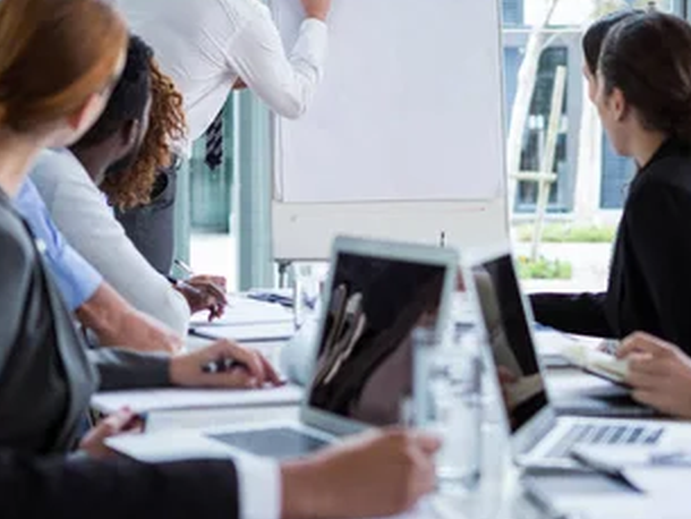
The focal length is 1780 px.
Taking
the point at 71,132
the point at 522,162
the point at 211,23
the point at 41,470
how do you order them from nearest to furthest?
the point at 41,470, the point at 71,132, the point at 211,23, the point at 522,162

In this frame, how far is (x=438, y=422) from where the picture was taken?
2027mm

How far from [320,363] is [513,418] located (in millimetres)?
296

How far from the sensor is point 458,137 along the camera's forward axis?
5.56 metres

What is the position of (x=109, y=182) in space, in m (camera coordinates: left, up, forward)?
(0.54, 0.18, 4.10)

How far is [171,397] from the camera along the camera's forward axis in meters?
2.75

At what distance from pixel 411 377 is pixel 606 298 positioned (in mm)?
1819

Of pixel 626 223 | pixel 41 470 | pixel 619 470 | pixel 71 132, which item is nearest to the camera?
pixel 41 470

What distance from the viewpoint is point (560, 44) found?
6743 mm

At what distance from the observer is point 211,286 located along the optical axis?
4121 mm

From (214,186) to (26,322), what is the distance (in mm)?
4457

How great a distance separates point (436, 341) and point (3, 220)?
1.94 feet

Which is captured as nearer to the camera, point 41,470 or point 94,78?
point 41,470

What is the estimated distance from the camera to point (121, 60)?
2492mm

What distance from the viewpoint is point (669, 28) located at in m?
3.41

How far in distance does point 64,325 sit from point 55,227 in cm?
99

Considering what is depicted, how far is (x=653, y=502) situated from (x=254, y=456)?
20.4 inches

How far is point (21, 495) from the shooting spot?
1.66m

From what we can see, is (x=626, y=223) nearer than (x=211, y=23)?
Yes

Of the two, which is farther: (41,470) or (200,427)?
(200,427)

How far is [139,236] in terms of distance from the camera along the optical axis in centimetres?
456

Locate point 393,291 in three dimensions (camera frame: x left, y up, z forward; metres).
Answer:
(-0.06, -0.04, 2.23)

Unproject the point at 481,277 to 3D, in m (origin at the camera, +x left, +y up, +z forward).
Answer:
(-0.17, -0.02, 2.26)
